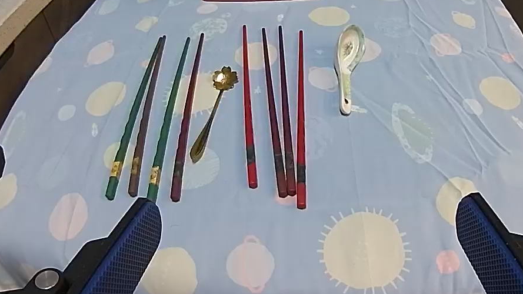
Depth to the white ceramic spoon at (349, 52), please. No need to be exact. 407 mm
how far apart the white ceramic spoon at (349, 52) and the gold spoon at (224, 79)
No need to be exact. 142 mm
